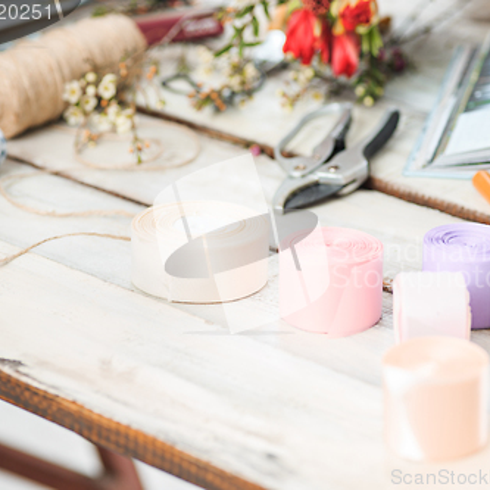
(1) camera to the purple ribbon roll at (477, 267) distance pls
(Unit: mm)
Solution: ~891 mm
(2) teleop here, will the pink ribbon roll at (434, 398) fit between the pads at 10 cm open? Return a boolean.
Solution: true
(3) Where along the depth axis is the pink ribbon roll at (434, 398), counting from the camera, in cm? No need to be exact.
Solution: ~75 cm
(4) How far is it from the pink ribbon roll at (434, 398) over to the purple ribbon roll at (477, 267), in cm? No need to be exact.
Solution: ~17 cm
